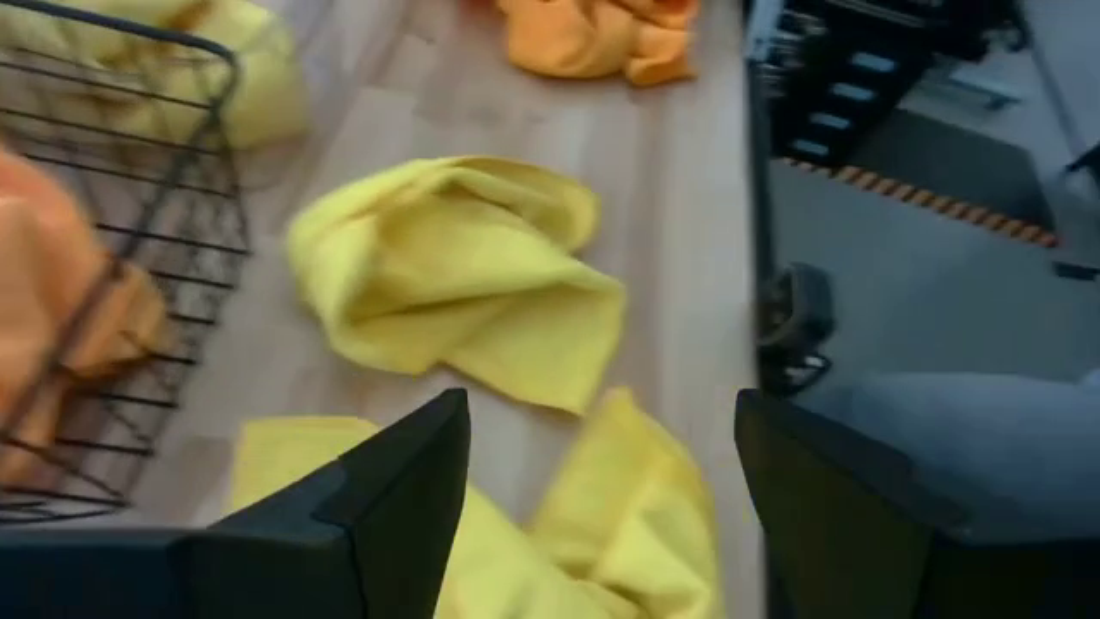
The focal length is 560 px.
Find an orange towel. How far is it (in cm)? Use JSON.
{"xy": [574, 36], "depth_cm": 45.6}
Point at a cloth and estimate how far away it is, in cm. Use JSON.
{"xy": [440, 277], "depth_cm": 31.2}
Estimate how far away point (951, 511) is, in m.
0.061
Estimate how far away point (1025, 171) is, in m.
2.065
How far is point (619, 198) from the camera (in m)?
0.421
